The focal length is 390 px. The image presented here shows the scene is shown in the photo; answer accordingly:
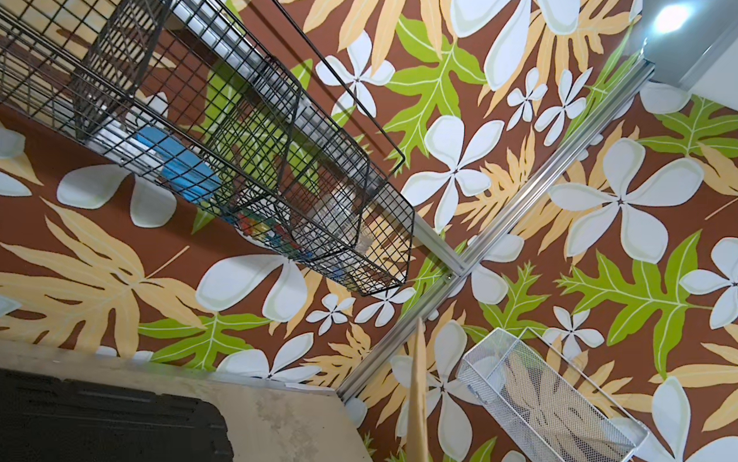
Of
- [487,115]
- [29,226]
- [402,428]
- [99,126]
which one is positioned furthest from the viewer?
[402,428]

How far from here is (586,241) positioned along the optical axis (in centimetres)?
70.6

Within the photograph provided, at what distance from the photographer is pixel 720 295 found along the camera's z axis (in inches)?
21.59

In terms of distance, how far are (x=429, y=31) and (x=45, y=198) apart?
1.433 ft

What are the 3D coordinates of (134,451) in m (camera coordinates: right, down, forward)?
(-0.203, 0.182, 0.356)

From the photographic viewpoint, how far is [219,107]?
16.82 inches

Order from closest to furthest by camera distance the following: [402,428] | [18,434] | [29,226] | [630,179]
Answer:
[18,434], [29,226], [630,179], [402,428]

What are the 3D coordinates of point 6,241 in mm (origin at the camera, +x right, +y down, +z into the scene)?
(-339, 13, 417)

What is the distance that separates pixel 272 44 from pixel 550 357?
0.620 m

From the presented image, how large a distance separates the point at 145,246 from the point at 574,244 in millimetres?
691

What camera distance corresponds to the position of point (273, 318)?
2.135 ft

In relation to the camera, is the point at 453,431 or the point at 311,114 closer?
the point at 311,114

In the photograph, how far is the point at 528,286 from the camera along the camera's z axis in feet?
2.428

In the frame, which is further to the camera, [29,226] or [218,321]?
[218,321]

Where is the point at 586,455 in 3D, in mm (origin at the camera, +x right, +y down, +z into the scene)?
(352, 339, 571)

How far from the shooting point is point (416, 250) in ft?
2.429

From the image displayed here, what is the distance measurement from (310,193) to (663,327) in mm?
584

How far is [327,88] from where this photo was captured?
479 mm

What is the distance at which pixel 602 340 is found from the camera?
2.040 ft

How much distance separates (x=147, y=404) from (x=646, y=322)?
2.311 feet

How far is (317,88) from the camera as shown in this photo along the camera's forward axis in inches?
18.66

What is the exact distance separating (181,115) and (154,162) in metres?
0.137

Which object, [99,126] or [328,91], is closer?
[99,126]
